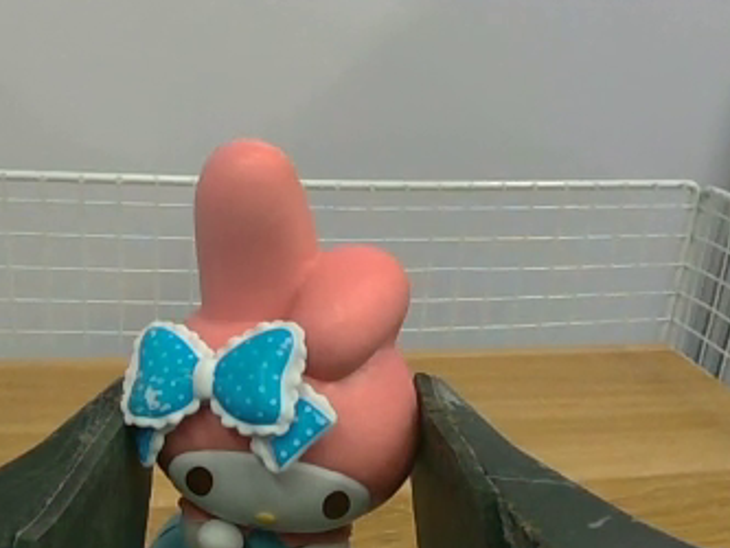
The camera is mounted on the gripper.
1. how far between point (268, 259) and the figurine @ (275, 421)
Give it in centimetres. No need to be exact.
Approx. 2 centimetres.
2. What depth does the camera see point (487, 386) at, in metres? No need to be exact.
Approx. 0.32 metres.
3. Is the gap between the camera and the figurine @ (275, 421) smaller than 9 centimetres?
Nope.
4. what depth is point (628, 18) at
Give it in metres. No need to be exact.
Approx. 0.72 metres.
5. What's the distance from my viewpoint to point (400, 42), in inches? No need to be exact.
Approx. 24 inches.
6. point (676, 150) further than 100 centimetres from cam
Nope.
